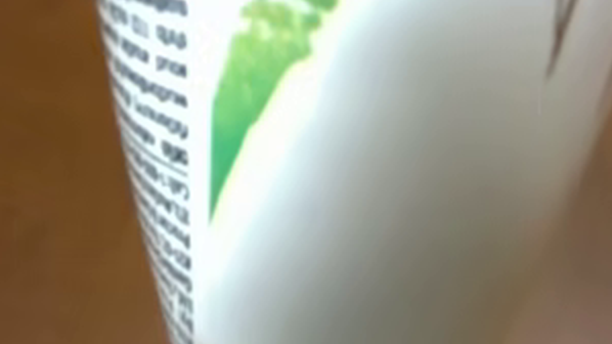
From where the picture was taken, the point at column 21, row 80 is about 56.1 centimetres away.
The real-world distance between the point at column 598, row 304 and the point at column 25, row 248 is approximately 39.8 centimetres.
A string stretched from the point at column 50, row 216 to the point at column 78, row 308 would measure 7.9 centimetres.
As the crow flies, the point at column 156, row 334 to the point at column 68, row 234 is 10.8 centimetres.
